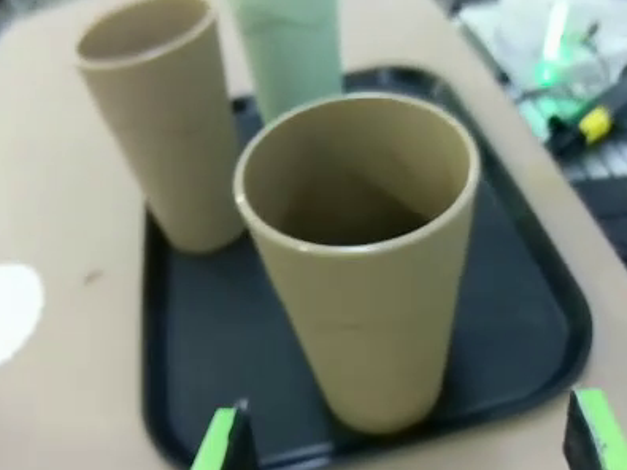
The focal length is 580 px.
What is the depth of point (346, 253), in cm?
17.6
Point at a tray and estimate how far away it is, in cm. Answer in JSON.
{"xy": [219, 346], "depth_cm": 33.9}
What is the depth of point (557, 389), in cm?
29.2
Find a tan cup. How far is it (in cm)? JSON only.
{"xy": [354, 189], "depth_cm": 25.7}
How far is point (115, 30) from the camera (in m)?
0.327
